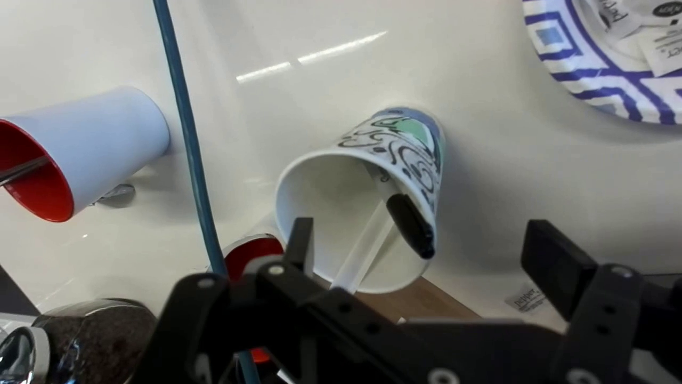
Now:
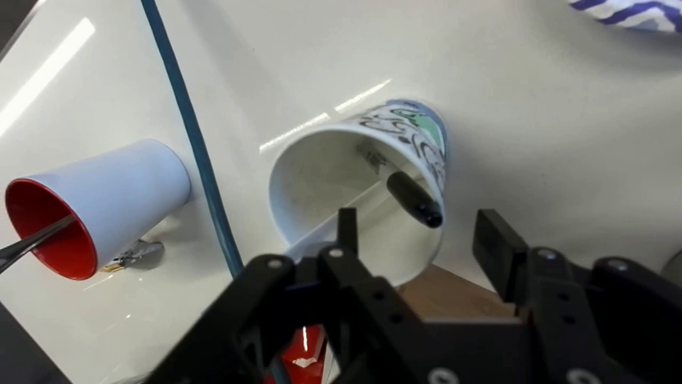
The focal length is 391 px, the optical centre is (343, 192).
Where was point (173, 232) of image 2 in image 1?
[146, 179]
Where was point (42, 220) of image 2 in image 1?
[16, 157]
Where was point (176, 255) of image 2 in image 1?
[148, 200]
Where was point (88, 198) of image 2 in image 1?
[69, 149]
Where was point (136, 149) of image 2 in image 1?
[119, 98]
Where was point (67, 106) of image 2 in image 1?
[46, 34]
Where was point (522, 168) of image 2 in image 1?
[482, 190]
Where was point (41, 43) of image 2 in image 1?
out of view
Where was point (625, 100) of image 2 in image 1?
[580, 152]
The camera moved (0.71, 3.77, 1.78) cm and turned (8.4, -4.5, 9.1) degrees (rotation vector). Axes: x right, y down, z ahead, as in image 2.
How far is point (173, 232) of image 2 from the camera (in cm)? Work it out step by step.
Match in image 1: (146, 179)
Lens distortion: small
With the camera's turn undone = (146, 179) rotated by (-8.4, 4.5, -9.1) degrees = (186, 264)
Disparity in y = 264 - 232 = 32 px
Pixels from centre = 264 - 192 = 72 px
Depth = (focal length · move down - pixels from centre · move ahead) / disparity = (391 · 3.77 - 72 · 1.78) / 32 = (1474.07 - 128.16) / 32 = 1345.91 / 32 = 42.1 cm
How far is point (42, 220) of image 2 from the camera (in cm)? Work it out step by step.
Match in image 1: (16, 157)
Lens distortion: small
With the camera's turn undone = (16, 157) rotated by (-8.4, 4.5, -9.1) degrees = (66, 262)
Disparity in y = 262 - 220 = 42 px
Pixels from centre = 262 - 192 = 70 px
Depth = (focal length · move down - pixels from centre · move ahead) / disparity = (391 · 3.77 - 70 · 1.78) / 42 = (1474.07 - 124.6) / 42 = 1349.47 / 42 = 32.1 cm
